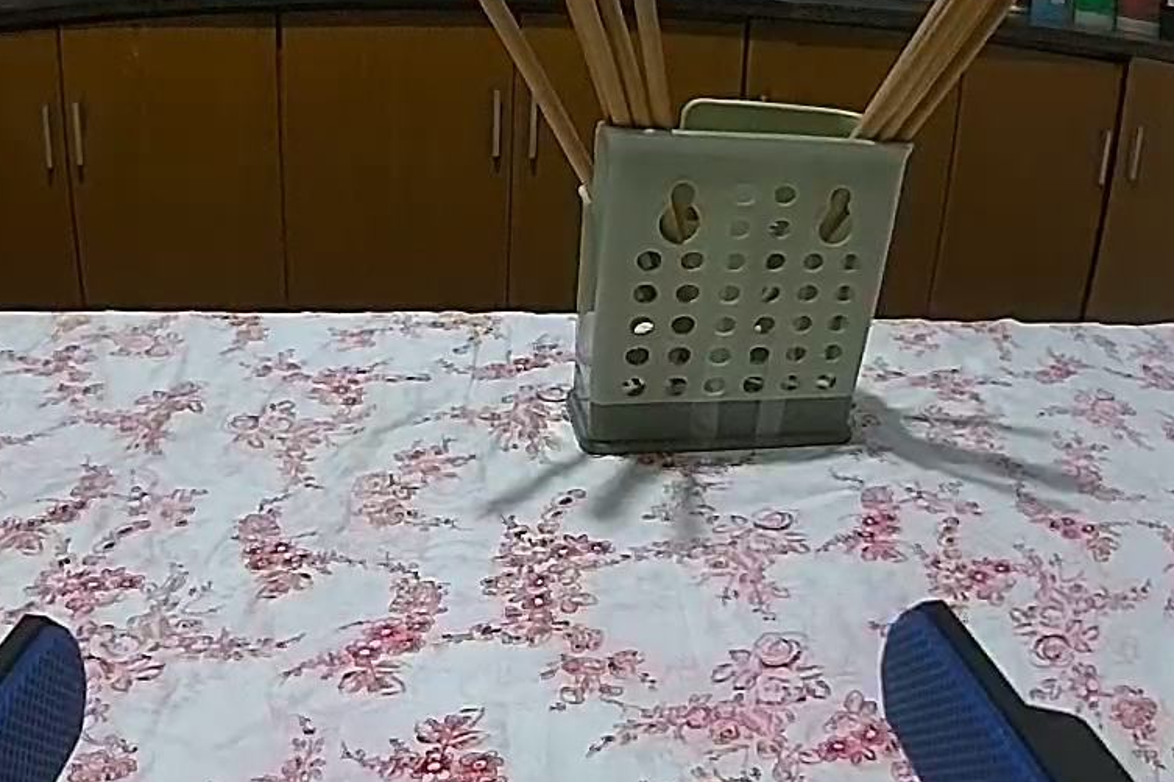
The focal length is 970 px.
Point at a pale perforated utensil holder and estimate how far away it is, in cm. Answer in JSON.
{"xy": [735, 234], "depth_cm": 38.0}
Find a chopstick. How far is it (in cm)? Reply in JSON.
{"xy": [657, 92], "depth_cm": 34.6}
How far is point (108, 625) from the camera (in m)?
0.30
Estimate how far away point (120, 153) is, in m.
1.52
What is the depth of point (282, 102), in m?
1.50
